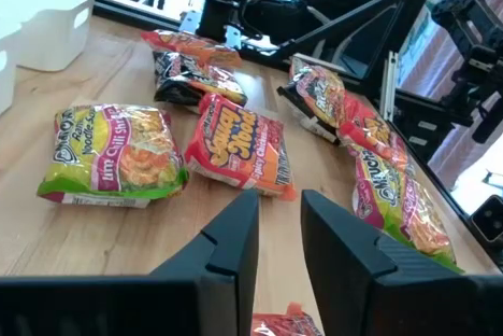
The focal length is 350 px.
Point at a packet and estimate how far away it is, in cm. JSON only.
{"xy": [116, 168], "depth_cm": 27.4}
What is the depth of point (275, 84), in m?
0.654
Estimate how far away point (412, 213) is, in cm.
32.6
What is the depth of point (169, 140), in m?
0.317
